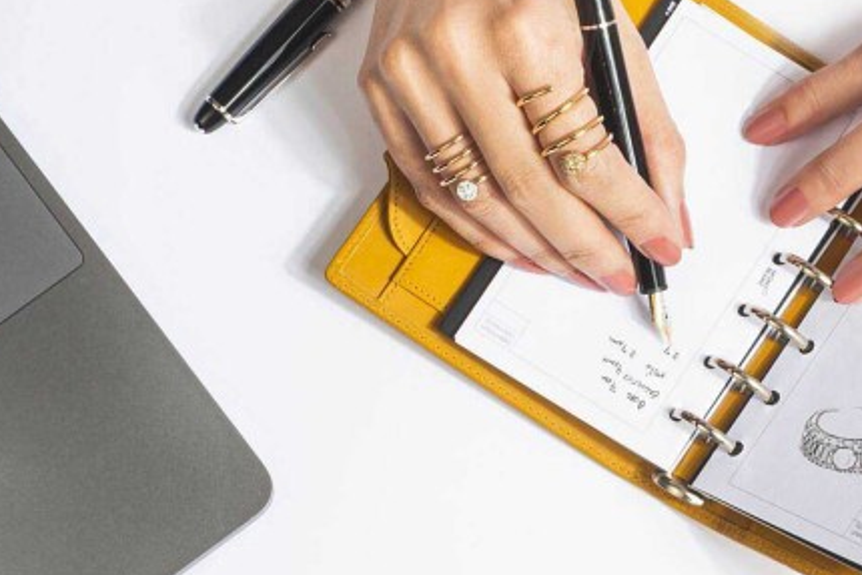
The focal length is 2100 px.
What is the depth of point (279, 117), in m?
0.654
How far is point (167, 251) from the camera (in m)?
0.653
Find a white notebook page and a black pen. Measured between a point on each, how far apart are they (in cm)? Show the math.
White notebook page: at (700, 287), depth ≈ 63.3 cm
Black pen: at (616, 107), depth ≈ 61.1 cm
Offset across the image ≈ 5.7 cm
Depth offset = 63.3 - 61.1 = 2.2 cm
Total distance = √(offset across the image² + depth offset²) = √(5.7² + 2.2²) = 6.1 cm
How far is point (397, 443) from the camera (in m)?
0.654
